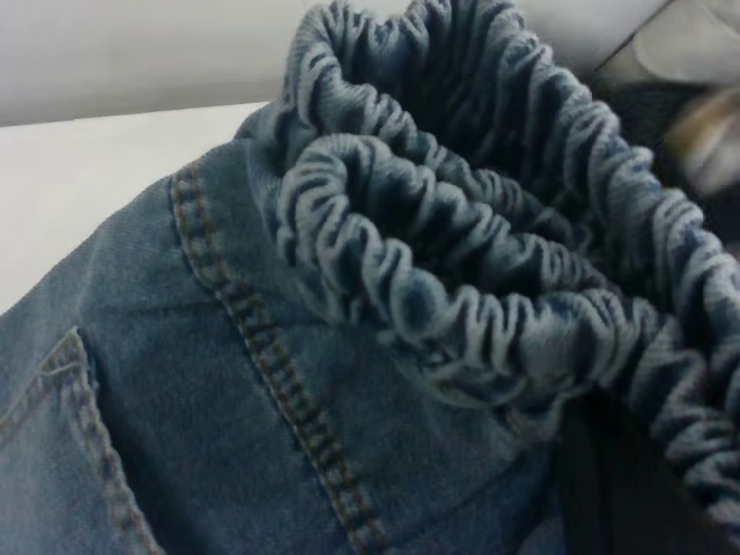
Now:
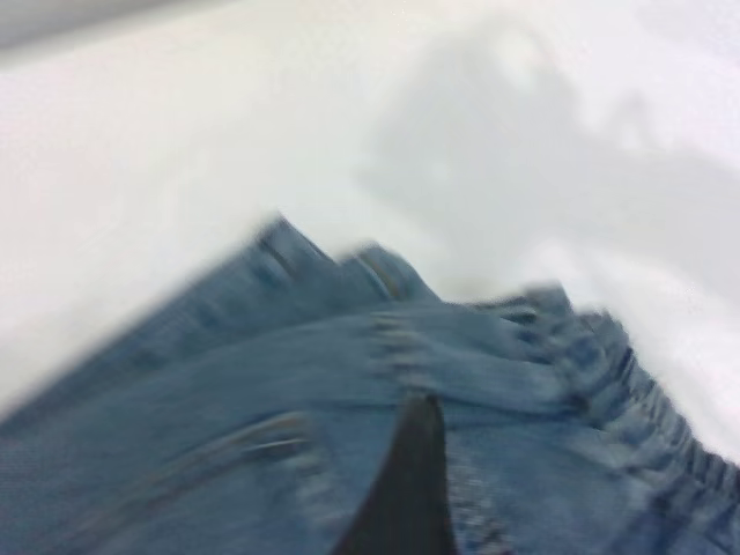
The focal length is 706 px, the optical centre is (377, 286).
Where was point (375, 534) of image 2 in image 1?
on the gripper
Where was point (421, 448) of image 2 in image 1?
on the gripper
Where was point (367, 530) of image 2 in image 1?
on the gripper
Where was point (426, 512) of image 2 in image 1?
on the gripper
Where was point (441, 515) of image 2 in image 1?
on the gripper
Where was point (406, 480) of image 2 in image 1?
on the gripper
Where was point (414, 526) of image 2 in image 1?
on the gripper
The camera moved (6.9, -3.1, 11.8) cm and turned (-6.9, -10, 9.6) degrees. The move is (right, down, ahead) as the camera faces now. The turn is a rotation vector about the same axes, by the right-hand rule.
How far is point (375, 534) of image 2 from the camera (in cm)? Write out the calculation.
In image 1: it moves with the camera, so can't triangulate
Depth by eye ≈ 8.4 cm
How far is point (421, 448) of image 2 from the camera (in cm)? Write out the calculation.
In image 1: it moves with the camera, so can't triangulate
Depth by eye ≈ 10.6 cm
